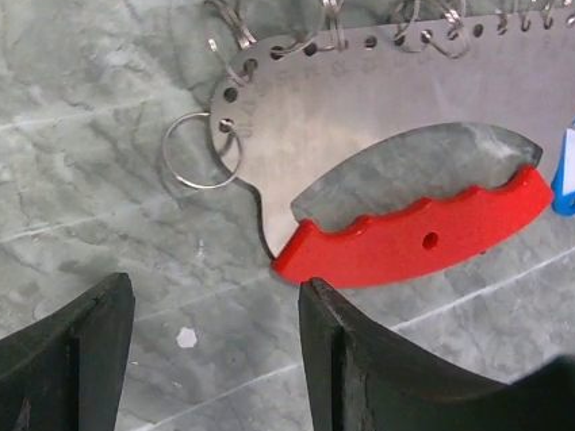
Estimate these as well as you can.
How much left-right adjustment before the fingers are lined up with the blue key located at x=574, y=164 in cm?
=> Maybe 13.8cm to the right.
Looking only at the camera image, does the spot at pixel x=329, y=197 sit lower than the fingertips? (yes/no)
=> No.
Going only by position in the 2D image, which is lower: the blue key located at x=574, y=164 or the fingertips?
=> In the 2D image, the fingertips appear lower than the blue key located at x=574, y=164.
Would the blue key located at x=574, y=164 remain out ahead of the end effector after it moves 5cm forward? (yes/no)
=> yes
